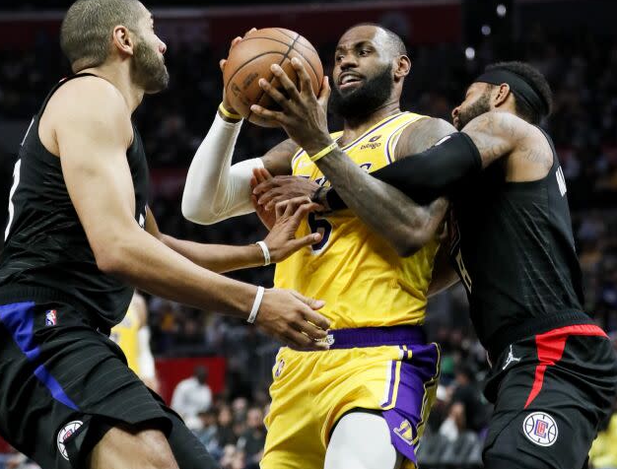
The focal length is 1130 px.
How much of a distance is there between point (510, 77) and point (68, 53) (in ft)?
6.63

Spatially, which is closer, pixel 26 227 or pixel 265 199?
pixel 26 227

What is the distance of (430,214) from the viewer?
4799 mm

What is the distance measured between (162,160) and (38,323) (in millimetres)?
20572

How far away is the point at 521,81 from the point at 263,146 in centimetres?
1871

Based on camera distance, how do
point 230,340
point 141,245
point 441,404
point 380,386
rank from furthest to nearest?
point 230,340
point 441,404
point 380,386
point 141,245

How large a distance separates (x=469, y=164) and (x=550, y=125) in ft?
60.1

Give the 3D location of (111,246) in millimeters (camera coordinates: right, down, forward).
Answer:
(-684, 43, 3927)

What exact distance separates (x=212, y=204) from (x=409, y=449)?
1.64m

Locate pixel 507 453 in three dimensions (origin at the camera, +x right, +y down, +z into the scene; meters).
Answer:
(0.76, 0.84, 4.35)

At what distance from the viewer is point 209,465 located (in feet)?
14.5

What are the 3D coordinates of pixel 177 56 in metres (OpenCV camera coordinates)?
(-3.09, -4.21, 26.77)

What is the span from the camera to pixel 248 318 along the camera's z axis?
4138 mm

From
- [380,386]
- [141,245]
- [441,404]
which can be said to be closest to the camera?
[141,245]

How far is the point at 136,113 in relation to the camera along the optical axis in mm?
26731

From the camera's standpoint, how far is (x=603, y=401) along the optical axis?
4.70m

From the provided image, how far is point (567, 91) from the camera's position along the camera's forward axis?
23.5 m

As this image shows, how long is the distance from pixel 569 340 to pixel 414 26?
22149mm

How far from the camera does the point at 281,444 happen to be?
5.08m

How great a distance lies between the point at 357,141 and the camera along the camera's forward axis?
528cm

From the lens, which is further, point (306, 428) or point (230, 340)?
point (230, 340)

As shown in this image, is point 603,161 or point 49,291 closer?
point 49,291

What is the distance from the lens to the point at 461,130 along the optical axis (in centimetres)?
500
